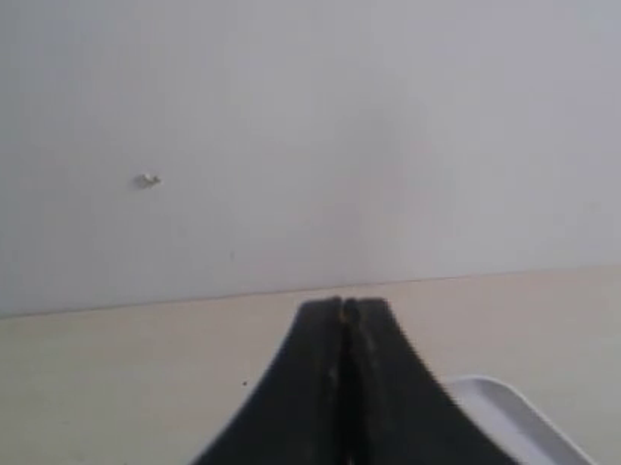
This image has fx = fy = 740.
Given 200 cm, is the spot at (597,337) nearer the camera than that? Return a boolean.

True

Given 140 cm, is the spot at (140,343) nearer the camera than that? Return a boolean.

True

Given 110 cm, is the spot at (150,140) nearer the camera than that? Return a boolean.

True

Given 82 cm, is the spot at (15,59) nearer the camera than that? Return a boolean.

True

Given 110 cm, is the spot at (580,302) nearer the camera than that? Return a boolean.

True

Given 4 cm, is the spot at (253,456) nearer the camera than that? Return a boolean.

False

